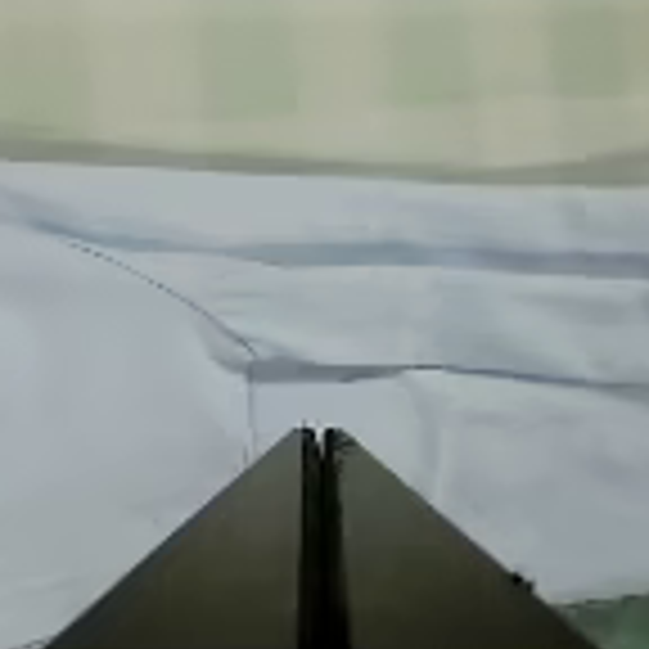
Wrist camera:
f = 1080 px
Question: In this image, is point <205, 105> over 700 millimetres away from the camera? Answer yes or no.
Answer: no

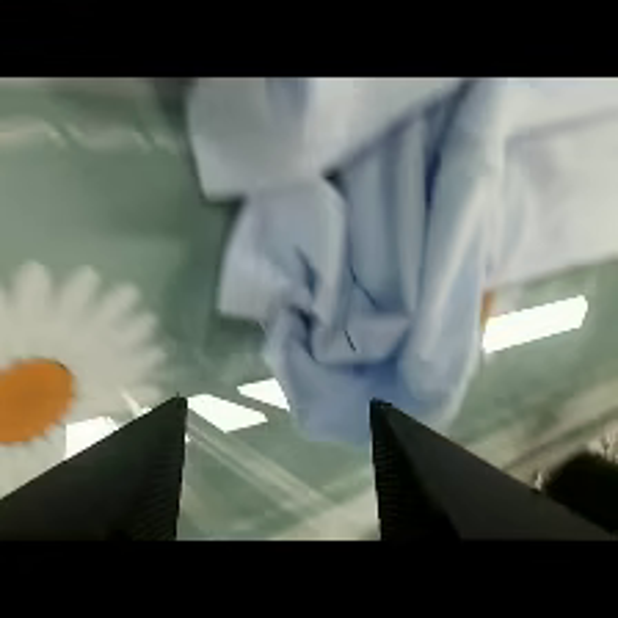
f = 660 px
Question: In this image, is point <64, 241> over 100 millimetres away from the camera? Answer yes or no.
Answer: yes

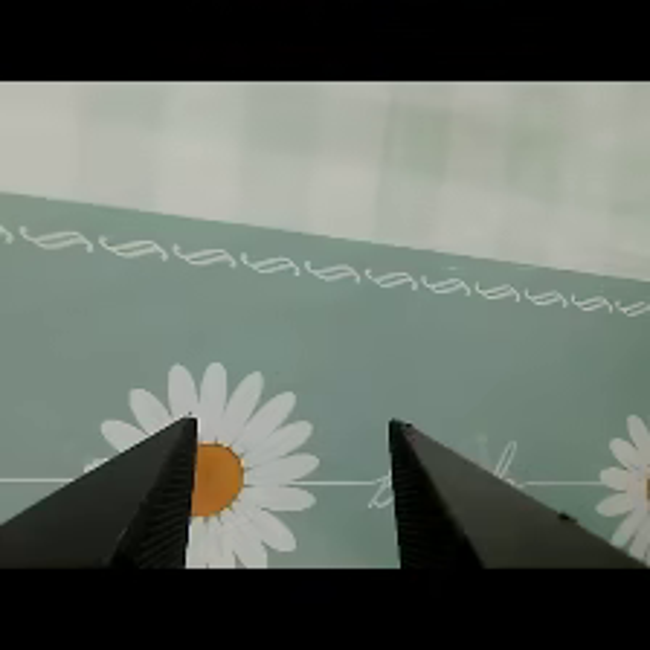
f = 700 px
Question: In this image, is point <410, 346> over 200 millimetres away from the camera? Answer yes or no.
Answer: yes

